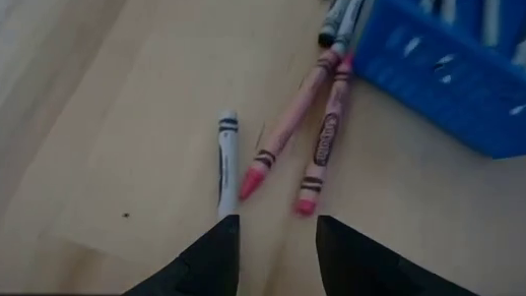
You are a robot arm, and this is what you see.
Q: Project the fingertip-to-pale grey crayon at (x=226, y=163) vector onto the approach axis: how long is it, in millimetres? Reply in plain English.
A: That'd be 45 millimeters.
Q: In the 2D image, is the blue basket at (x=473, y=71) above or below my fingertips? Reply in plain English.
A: In the 2D image, the blue basket at (x=473, y=71) is above the fingertips.
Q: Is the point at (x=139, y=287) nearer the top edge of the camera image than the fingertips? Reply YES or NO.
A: NO.
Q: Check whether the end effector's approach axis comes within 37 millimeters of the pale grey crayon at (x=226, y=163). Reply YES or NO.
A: YES
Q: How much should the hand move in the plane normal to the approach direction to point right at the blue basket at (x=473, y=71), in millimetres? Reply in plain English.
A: It needs 76 millimeters to the right and 50 millimeters up.
